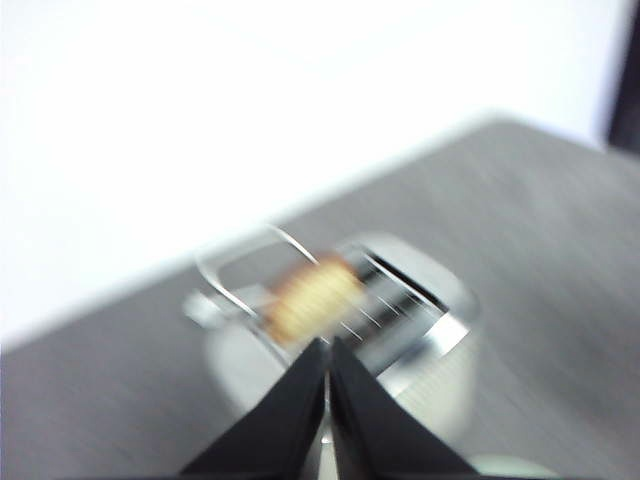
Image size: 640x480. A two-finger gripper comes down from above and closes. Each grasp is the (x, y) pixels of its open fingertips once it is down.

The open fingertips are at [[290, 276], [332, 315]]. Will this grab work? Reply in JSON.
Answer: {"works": true}

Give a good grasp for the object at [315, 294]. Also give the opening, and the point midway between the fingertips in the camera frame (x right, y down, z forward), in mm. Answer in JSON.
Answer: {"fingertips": [[267, 289], [308, 330]], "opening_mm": 69, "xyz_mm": [-38, 66, 432]}

